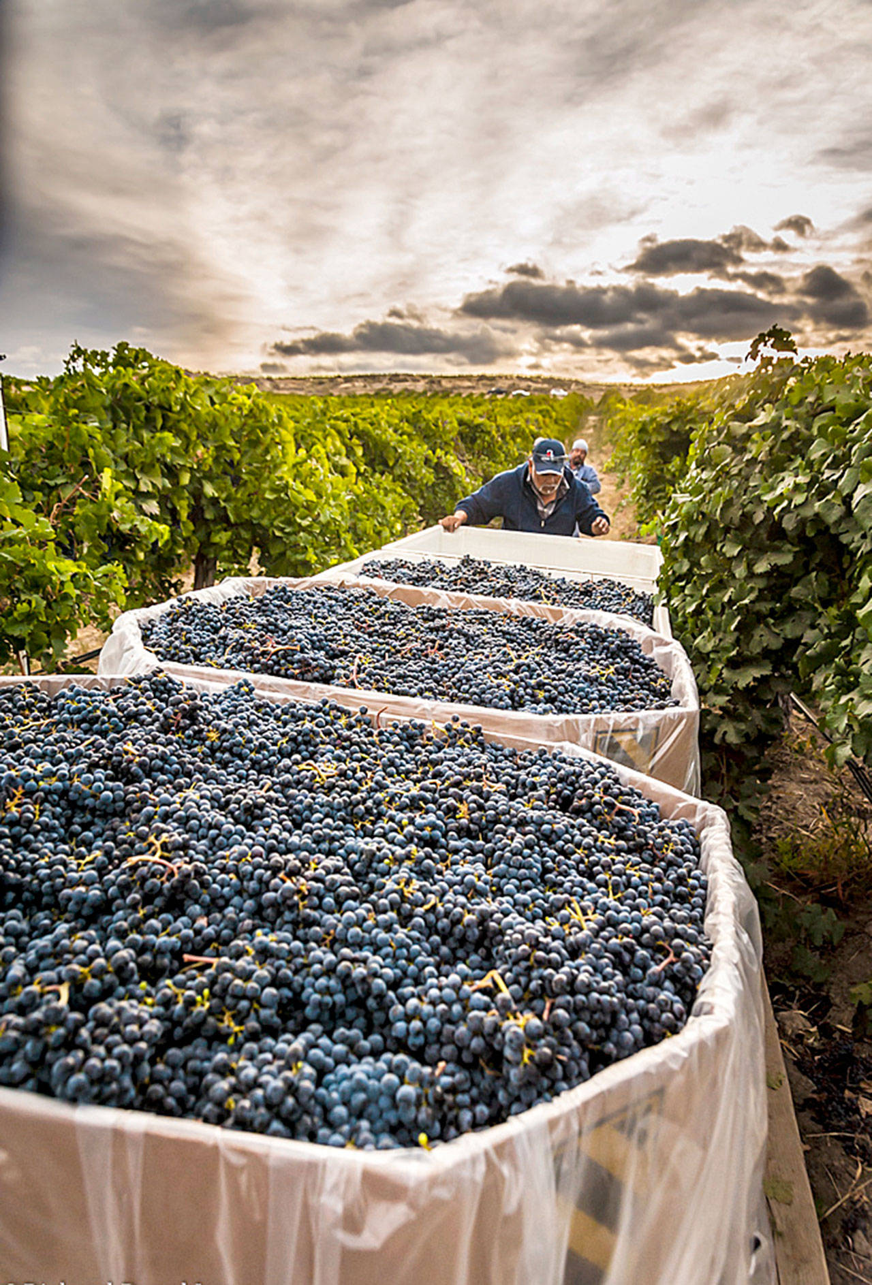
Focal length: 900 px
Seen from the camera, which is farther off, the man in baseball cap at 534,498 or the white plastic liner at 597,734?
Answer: the man in baseball cap
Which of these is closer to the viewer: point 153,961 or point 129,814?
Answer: point 153,961
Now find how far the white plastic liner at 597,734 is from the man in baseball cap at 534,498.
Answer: 2.409 meters
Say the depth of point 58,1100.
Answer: 0.966 meters
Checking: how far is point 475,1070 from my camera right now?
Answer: 1.029 meters
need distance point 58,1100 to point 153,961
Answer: 0.173 meters
